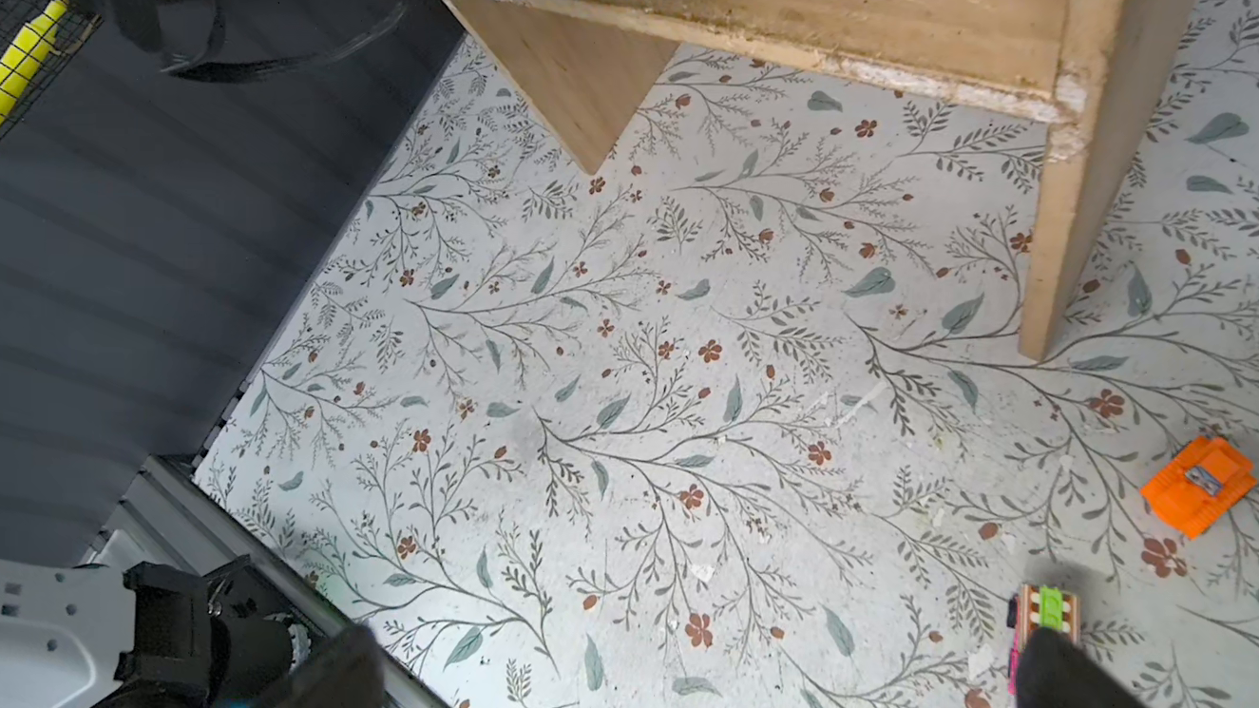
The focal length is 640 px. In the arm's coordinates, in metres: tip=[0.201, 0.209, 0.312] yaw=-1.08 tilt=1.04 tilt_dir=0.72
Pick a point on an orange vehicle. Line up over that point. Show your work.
Orange vehicle: pixel (1199, 485)
Spot straight below the gripper: (901, 682)
Gap right in the picture ≈ 0.153 m
Gap up in the picture ≈ 0.075 m
Picture right, in the arm's axes = (cos(yaw), sin(yaw)) = (cos(-1.08), sin(-1.08)) = (0.471, -0.882)
Picture up, in the arm's axes = (-sin(yaw), cos(yaw)) = (0.882, 0.471)
Move = gap right × picture right + gap up × picture up = 0.153 × (0.471, -0.882) + 0.075 × (0.882, 0.471) = (0.138, -0.100) m
Target = tip + move = (0.201, 0.209) + (0.138, -0.100) = (0.339, 0.109) m
Distance to move = √(0.138² + (-0.100)²) = 0.170 m
Lined up before the move (within 0.02 m)? 0.170 ≥ 0.02, so no
